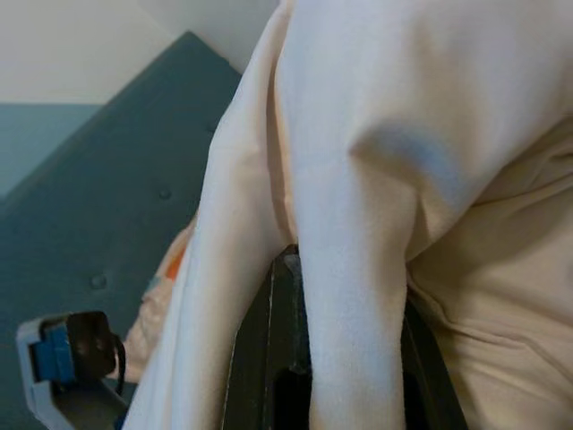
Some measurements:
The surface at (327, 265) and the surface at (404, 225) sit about 0.017 m from each other.
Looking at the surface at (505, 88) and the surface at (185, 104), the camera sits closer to the surface at (505, 88).
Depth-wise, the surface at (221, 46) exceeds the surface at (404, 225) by 0.867 m.
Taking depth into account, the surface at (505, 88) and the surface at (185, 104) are 0.858 m apart.
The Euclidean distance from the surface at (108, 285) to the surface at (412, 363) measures 0.674 m.
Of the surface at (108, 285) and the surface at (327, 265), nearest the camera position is the surface at (327, 265).
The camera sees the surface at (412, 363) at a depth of 0.067 m.
